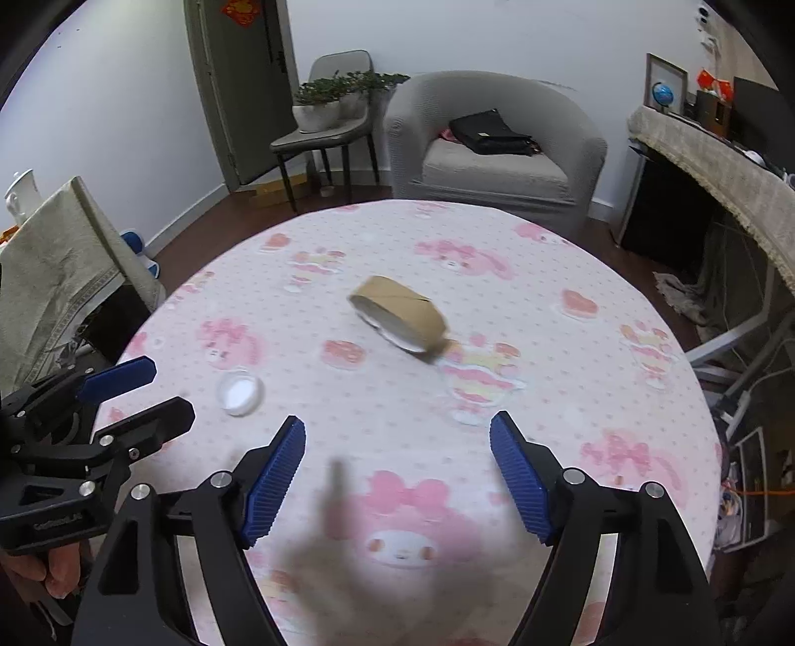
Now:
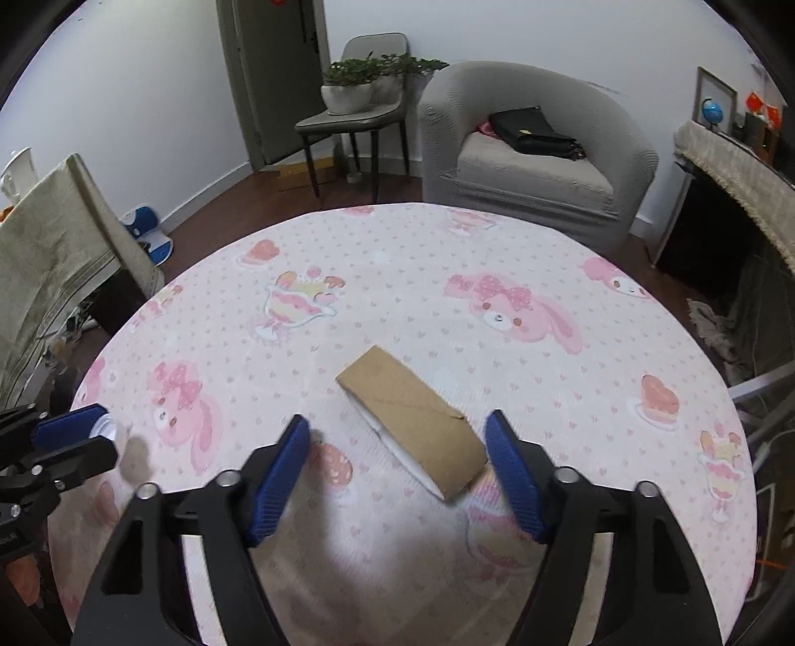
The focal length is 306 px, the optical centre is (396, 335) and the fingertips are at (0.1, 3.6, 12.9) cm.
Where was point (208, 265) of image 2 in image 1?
[232, 255]
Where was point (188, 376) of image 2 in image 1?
[233, 324]
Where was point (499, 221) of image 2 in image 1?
[453, 207]
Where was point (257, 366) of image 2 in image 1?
[289, 308]
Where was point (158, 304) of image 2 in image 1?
[192, 286]
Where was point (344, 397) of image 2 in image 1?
[354, 313]
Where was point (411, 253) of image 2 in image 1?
[388, 232]
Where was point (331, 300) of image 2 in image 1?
[337, 264]
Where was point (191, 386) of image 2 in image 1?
[237, 330]
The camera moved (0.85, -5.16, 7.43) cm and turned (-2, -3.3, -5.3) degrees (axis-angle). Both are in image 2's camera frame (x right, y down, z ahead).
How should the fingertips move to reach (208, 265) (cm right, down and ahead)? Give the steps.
Same point in image 1: (232, 255)
Lens distortion: too large to triangulate
Depth by eye ≈ 21.4 cm
Right of the camera ≈ -15.6 cm
Down from the camera ≈ -5.8 cm
Offset = (right, down, depth) - fingertips = (-15.6, -5.8, 21.4) - (0.1, 3.6, 12.9) = (-15.7, -9.4, 8.5) cm
Between the fingers? no
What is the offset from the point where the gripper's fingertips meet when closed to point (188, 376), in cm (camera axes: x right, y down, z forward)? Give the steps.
Same point in image 1: (233, 324)
Lens distortion: too large to triangulate
Depth by eye ≈ 14.7 cm
Right of the camera ≈ -12.2 cm
Down from the camera ≈ 2.4 cm
Offset = (right, down, depth) - fingertips = (-12.2, 2.4, 14.7) - (0.1, 3.6, 12.9) = (-12.3, -1.2, 1.8) cm
Between the fingers? no
